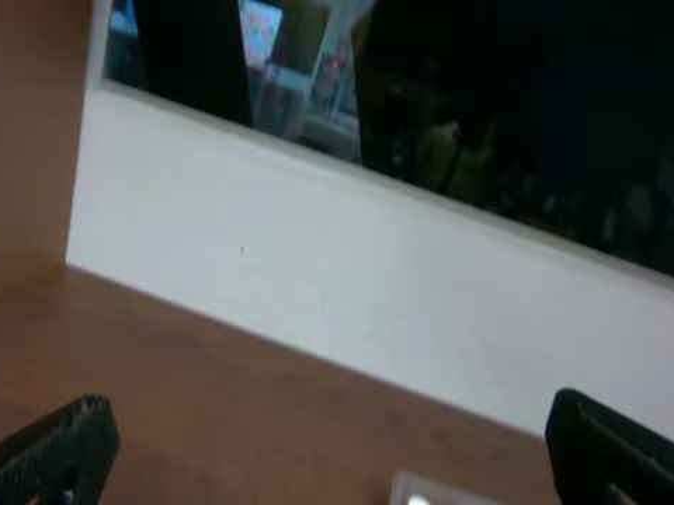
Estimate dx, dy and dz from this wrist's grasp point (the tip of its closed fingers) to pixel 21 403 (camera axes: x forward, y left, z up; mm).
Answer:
(504, 425, -172)

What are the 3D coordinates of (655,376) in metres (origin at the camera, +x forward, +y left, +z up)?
(0.852, -0.585, -0.229)

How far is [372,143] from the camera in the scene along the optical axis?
79.0 cm

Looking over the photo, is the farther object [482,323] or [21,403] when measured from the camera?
[482,323]

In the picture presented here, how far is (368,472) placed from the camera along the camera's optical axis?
2.281 feet

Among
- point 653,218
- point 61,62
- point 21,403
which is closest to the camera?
point 21,403

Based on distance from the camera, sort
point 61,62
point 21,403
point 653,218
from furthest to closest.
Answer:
point 653,218 → point 61,62 → point 21,403

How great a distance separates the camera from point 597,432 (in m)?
0.08

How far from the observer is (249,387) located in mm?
778

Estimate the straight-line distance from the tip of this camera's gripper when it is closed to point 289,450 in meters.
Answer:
0.65

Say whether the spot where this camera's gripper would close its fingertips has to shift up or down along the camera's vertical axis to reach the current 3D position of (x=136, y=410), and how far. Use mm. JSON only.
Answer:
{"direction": "down", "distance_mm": 199}

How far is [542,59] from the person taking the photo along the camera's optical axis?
72.4 cm

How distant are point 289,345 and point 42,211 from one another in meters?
0.52

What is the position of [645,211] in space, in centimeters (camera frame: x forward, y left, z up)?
(78.0, -51.8, 7.0)

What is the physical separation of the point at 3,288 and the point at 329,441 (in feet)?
2.03

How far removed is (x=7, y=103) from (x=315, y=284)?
22.33 inches

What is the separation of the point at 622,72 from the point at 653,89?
5.5cm

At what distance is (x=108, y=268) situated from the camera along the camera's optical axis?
3.012 ft

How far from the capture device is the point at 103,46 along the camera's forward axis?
779 millimetres

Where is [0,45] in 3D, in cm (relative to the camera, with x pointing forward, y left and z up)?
(59.6, 45.6, 28.1)

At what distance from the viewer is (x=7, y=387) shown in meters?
0.61

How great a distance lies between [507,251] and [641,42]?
37.2 centimetres

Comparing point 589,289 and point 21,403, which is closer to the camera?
point 21,403

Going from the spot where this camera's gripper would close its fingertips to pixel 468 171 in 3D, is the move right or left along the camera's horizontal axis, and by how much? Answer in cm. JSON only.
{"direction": "right", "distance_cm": 22.8}

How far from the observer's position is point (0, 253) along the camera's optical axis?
732 millimetres

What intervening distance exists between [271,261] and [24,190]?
435 millimetres
